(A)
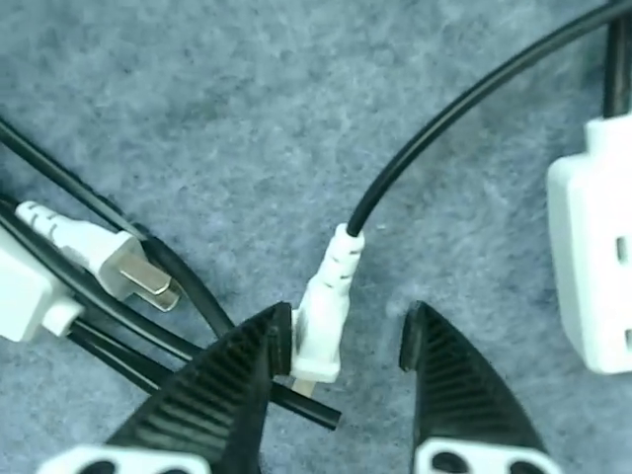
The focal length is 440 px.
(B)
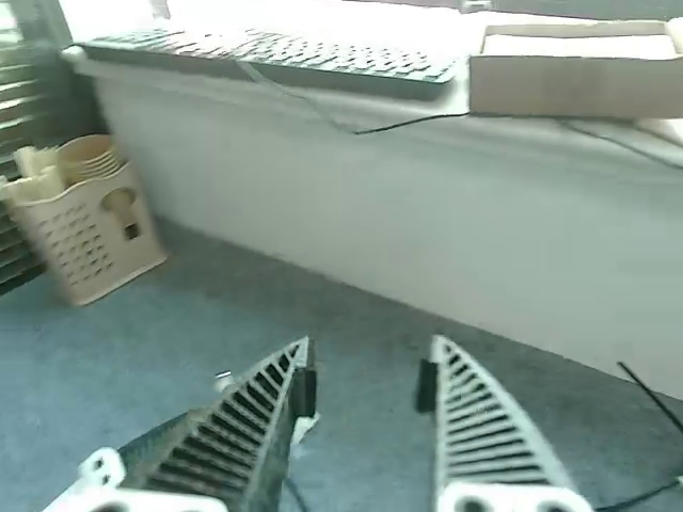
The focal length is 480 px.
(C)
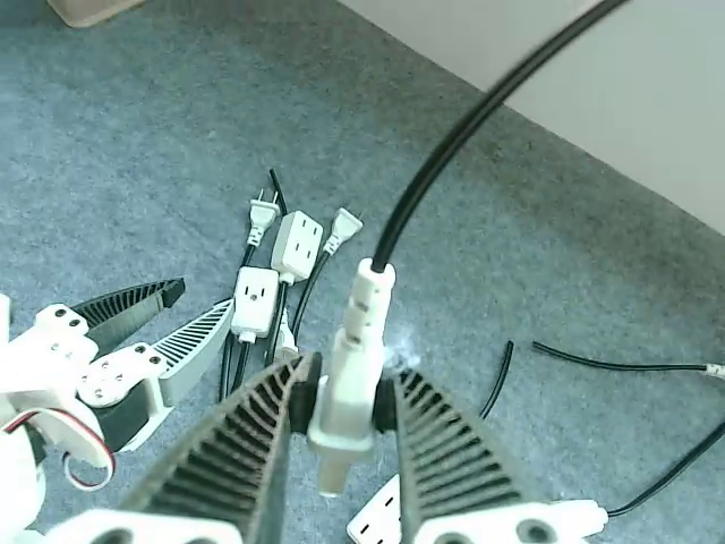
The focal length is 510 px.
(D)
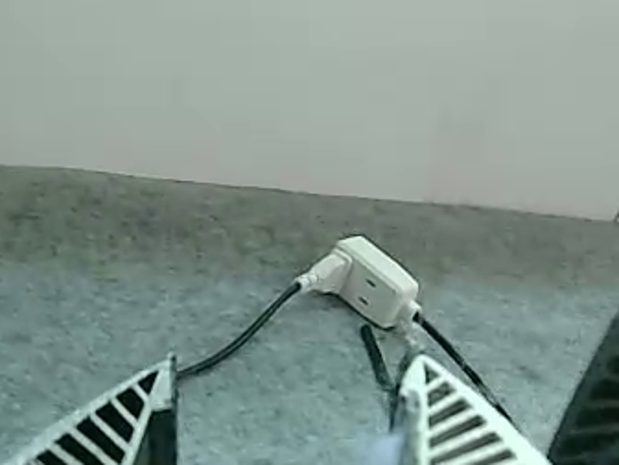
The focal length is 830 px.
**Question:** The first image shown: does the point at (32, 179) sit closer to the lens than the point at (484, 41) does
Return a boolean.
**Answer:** false

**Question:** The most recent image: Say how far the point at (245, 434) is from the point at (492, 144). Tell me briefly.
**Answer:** The distance is about 46.7 cm.

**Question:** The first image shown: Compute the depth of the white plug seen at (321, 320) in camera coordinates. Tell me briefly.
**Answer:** Looks like 12.7 cm.

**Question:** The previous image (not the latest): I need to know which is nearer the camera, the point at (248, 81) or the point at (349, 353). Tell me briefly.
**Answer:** The point at (349, 353) is nearer.

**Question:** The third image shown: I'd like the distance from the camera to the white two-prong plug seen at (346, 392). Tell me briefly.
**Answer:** Roughly 11.9 cm from the viewpoint.

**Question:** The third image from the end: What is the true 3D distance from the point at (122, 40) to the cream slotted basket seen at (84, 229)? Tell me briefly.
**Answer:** Approximately 24.7 cm.

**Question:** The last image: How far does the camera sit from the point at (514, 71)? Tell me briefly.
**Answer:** 77.6 cm, roughly.

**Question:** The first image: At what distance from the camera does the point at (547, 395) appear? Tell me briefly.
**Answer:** 12.9 cm from the camera.

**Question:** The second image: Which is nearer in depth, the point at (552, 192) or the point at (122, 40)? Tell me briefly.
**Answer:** The point at (552, 192) sits closer.

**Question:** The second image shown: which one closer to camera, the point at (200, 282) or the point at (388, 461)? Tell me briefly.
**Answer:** It looks like the point at (388, 461) is nearer.

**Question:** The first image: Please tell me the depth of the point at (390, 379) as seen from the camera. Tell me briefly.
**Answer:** The camera is 14.1 cm from the point at (390, 379).

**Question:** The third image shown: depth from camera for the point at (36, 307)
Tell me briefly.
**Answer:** Its depth is about 38.3 cm.

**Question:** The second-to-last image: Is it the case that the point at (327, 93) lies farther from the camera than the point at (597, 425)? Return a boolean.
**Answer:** true

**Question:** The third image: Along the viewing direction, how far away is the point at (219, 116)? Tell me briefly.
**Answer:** 47.8 cm or so.

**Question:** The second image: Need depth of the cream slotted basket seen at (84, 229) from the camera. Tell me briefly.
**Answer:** The cream slotted basket seen at (84, 229) sits about 59.7 cm away.

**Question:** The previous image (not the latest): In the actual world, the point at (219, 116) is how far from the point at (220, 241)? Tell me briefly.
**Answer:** Close to 13.6 cm.

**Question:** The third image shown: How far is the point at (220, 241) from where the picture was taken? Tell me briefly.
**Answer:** 41.8 cm.

